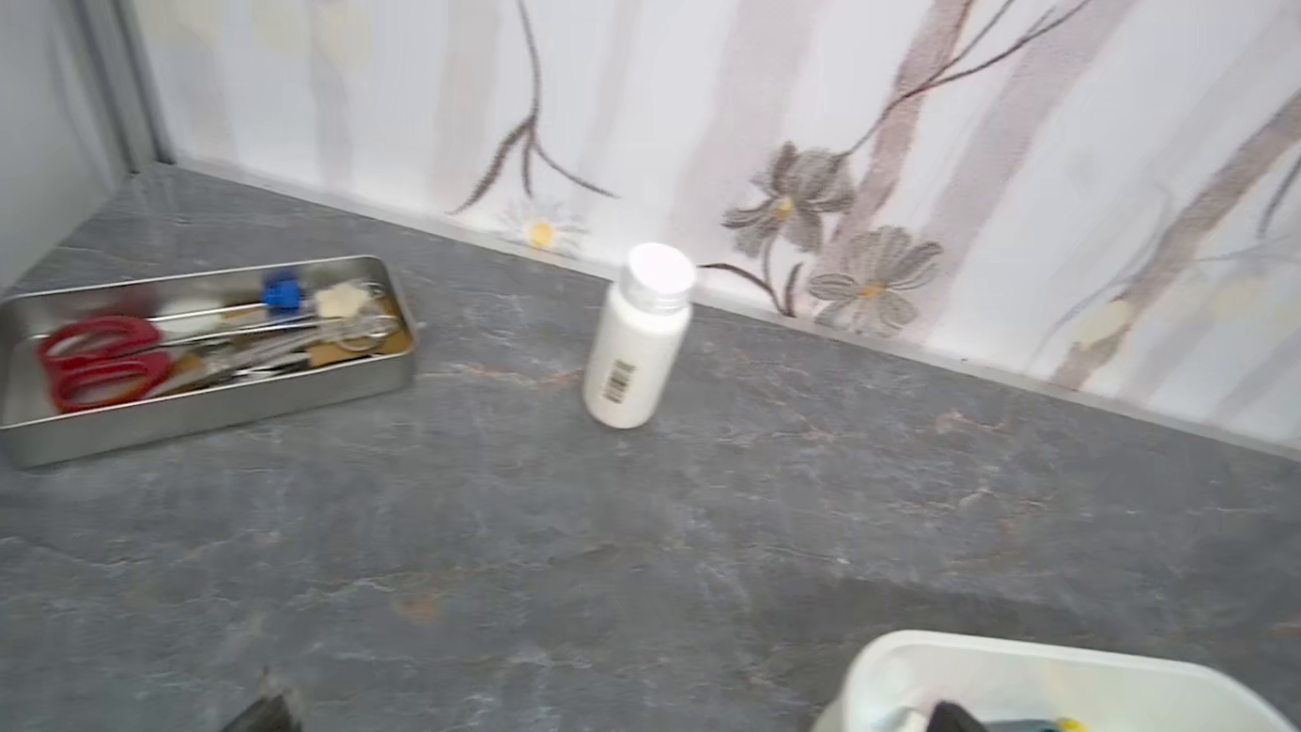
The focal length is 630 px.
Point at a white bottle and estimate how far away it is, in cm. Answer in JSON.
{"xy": [638, 339], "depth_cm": 35.2}
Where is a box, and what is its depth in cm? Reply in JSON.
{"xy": [1048, 652], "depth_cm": 29.3}
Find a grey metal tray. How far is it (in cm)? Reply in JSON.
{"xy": [209, 423], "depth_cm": 33.7}
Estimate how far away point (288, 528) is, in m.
0.32
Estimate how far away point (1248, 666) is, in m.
0.40
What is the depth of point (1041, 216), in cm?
48.3
